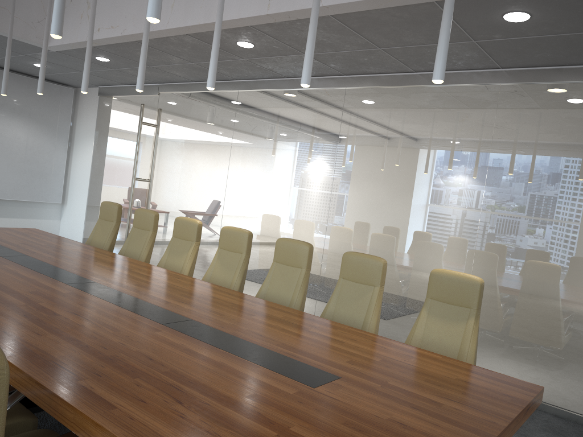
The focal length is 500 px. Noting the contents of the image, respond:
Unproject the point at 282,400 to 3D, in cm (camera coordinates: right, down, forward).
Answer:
(-4, 84, 233)

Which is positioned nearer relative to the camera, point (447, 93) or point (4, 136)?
point (447, 93)

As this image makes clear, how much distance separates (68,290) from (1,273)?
712 mm

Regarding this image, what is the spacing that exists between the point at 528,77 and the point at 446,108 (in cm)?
92

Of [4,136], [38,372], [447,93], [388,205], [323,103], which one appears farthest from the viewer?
[4,136]

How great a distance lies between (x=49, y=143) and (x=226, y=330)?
8856 mm

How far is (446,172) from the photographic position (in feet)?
19.2

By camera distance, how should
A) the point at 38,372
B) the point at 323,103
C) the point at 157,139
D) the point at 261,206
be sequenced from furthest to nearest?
the point at 157,139 → the point at 261,206 → the point at 323,103 → the point at 38,372

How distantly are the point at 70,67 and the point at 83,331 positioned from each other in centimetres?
722

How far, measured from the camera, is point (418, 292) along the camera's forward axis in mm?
5997

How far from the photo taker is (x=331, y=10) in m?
4.44

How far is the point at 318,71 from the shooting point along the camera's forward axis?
21.9 feet

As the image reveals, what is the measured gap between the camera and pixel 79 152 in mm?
10803

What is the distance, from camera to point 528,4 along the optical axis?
3.82m

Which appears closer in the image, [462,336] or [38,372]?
[38,372]

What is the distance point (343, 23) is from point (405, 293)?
3193 mm

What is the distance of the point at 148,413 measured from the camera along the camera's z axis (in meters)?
2.03

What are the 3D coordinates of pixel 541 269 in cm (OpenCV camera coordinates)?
(258, 52, 520)

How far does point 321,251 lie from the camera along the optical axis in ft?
22.5

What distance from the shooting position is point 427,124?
6025 millimetres

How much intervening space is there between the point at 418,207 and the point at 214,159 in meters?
3.61

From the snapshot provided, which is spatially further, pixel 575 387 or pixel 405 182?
pixel 405 182

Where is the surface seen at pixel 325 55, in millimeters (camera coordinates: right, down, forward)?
(396, -1907, 5902)
